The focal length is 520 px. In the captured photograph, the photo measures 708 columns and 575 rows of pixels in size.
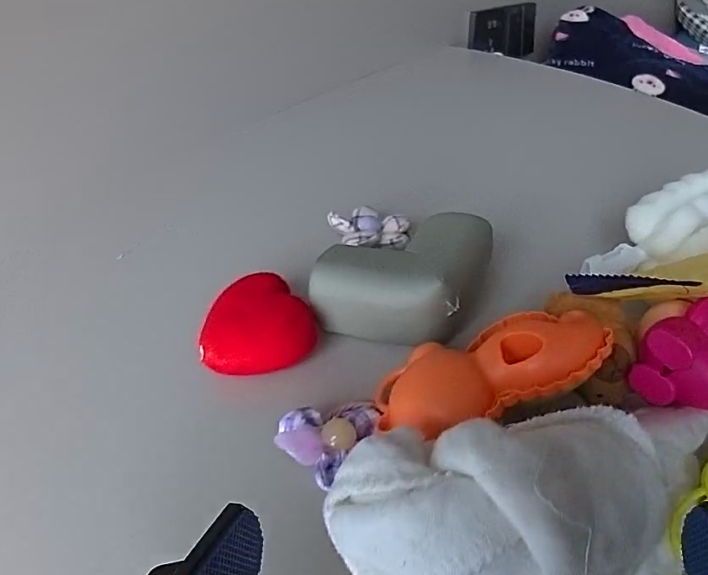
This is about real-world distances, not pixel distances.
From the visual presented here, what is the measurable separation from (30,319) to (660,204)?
1.075 ft

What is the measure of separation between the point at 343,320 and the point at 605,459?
122 mm

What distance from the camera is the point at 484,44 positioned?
2.010ft

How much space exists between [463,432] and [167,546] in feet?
0.372

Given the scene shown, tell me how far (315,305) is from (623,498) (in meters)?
0.137

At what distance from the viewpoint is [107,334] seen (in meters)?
0.235

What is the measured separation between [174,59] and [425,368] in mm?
307

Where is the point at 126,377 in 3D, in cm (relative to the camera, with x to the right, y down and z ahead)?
(-10.2, 3.5, 21.2)

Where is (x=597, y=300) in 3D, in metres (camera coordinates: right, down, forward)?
(0.083, 0.003, 0.166)

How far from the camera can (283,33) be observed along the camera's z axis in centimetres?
40.0

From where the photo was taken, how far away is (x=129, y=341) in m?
0.228

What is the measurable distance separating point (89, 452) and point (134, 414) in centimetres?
2.5

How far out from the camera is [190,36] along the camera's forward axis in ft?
1.111

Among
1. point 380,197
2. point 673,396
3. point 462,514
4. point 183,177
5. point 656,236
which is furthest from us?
point 183,177

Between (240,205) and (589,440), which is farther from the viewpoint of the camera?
(240,205)

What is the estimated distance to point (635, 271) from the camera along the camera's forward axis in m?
0.188

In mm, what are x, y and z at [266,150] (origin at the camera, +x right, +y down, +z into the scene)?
(-66, -99, 365)

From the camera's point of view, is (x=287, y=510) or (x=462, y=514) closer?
(x=462, y=514)

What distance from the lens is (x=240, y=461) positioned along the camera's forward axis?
0.173m

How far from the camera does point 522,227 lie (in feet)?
0.865

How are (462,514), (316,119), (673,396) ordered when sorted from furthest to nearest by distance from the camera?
(316,119)
(673,396)
(462,514)

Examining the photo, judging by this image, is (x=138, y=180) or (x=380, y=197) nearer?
(x=380, y=197)

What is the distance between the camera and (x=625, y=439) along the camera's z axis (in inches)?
4.09
